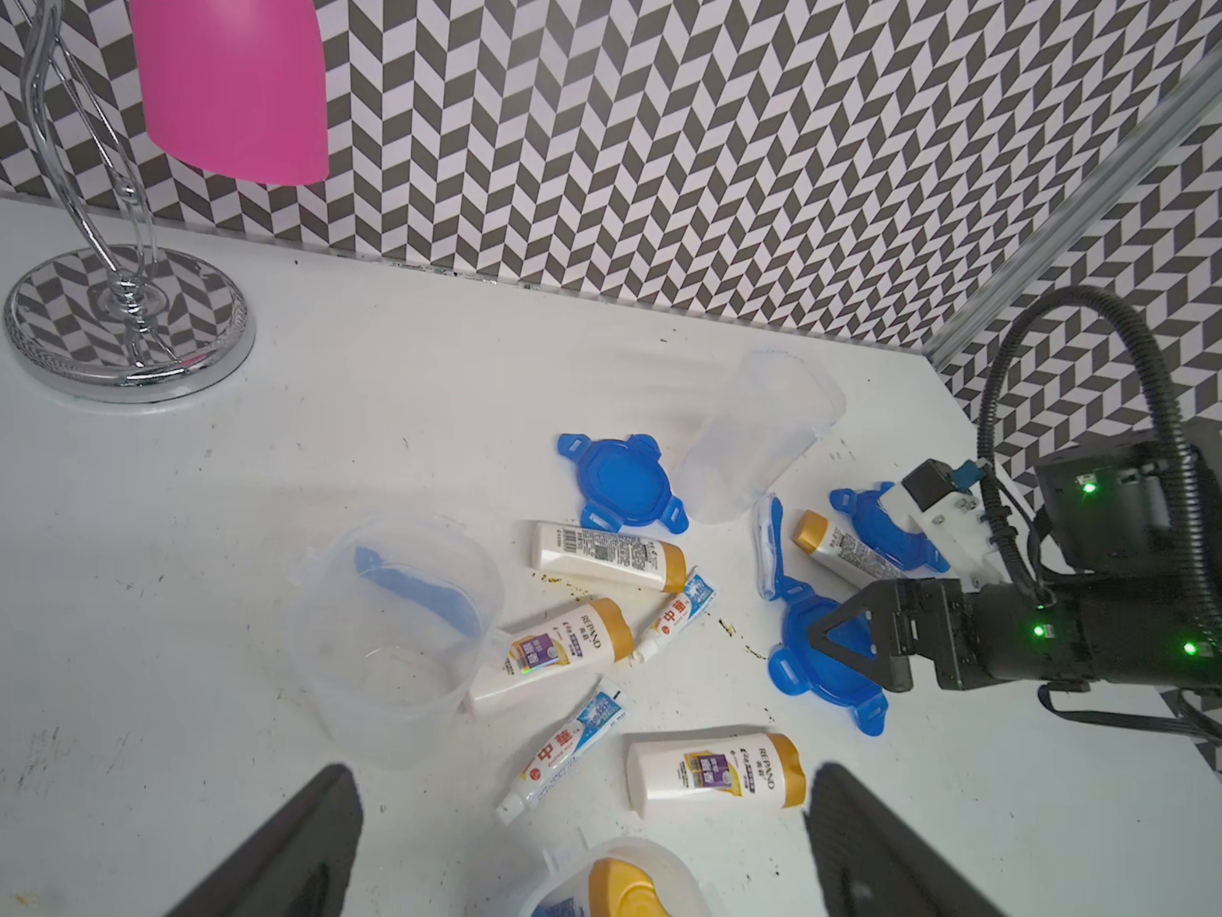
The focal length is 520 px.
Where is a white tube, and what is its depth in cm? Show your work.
Location: (624, 558)
Opposite edges: (532, 543), (684, 569)
Size in pixels = sqrt((684 - 532)^2 + (569 - 543)^2) = 154 px
True size: about 12.2 cm
Depth = focal length * true size / size in pixels = 520 * 12.2 / 154 = 41.2 cm
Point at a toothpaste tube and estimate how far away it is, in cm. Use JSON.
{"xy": [686, 607], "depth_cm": 40.6}
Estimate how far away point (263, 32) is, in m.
0.240
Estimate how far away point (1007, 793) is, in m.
0.412
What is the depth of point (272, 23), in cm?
24.1
